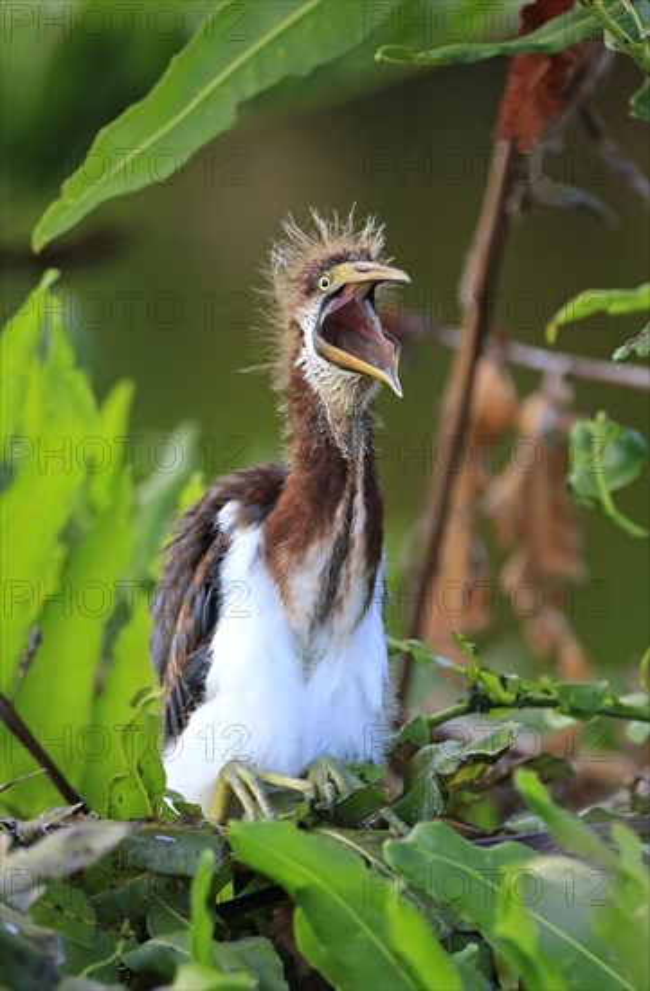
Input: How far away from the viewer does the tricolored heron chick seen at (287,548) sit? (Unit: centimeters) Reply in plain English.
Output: From where the picture was taken, the tricolored heron chick seen at (287,548) is about 108.1 centimeters away.
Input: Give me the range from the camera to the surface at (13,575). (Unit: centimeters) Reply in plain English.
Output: The range from the camera to the surface at (13,575) is 111.9 centimeters.
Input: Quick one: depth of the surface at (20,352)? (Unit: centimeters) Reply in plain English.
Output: The surface at (20,352) appears at a camera distance of 113.4 centimeters.
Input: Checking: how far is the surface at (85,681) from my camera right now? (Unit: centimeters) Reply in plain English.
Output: Measured from the camera, the surface at (85,681) is 113.2 centimeters away.
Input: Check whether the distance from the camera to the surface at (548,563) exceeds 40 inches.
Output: Yes.
